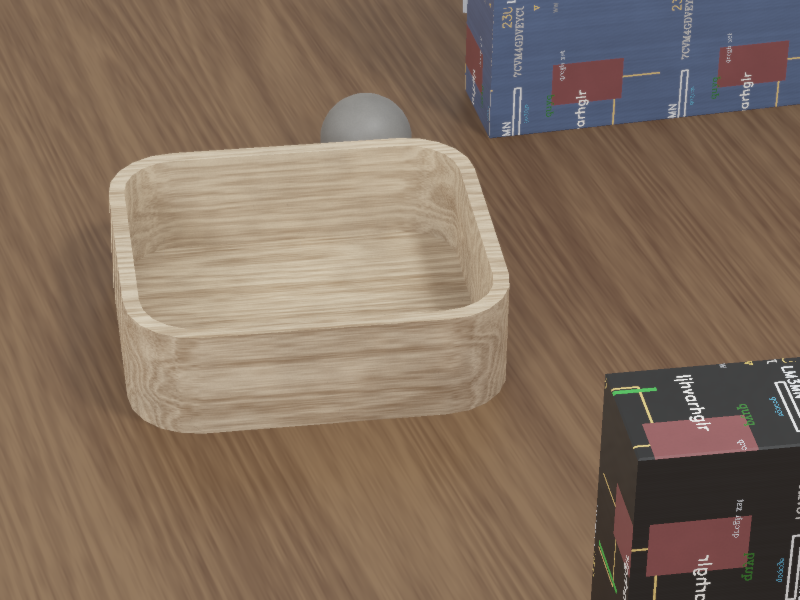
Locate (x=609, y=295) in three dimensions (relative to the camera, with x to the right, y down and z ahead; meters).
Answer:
(0.110, -0.002, 1.551)

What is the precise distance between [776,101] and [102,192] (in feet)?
1.299

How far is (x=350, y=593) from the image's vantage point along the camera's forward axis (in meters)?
1.348

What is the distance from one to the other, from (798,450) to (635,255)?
42.3 cm

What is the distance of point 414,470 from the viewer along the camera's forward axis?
142.4 cm

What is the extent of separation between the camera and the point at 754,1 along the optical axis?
1.670 metres

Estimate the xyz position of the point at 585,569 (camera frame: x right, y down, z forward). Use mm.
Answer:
(86, 125, 1364)

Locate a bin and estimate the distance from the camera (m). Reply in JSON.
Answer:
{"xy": [306, 267], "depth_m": 1.564}

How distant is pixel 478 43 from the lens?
66.09 inches

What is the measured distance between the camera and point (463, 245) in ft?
5.088

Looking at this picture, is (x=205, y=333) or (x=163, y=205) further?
(x=163, y=205)

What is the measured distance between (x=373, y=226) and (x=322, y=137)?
66 millimetres

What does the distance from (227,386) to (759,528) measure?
33.8cm

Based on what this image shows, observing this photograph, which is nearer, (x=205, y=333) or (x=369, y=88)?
(x=205, y=333)

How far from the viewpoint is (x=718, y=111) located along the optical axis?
1706 mm

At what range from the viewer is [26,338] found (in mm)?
1512

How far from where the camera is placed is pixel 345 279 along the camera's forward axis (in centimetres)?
155.5

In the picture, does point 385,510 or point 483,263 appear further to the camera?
point 483,263
